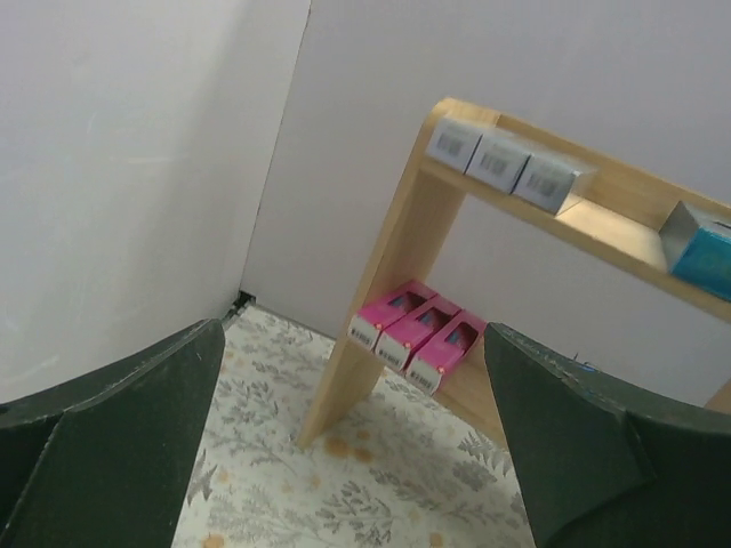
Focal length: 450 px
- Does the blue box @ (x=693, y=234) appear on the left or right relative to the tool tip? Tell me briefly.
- Right.
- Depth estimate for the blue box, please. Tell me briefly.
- It's 33.0cm away.
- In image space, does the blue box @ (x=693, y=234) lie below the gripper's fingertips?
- No.
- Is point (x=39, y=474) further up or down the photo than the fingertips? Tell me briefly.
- Point (x=39, y=474) is further down in the photo.
